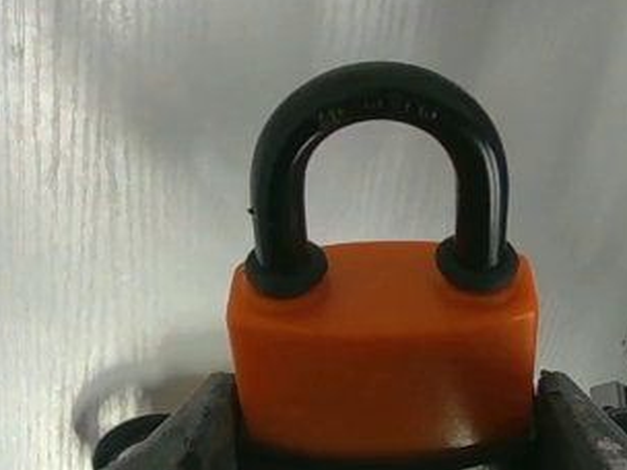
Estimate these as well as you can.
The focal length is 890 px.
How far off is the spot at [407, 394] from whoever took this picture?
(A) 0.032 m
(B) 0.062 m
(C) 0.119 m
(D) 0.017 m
(C)
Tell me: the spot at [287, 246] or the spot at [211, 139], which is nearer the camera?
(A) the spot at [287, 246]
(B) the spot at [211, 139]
(A)
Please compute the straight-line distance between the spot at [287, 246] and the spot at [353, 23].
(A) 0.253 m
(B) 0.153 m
(B)
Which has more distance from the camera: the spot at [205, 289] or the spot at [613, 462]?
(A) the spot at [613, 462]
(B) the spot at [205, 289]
(B)
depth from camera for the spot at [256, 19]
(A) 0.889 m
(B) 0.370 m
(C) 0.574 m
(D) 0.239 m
(D)
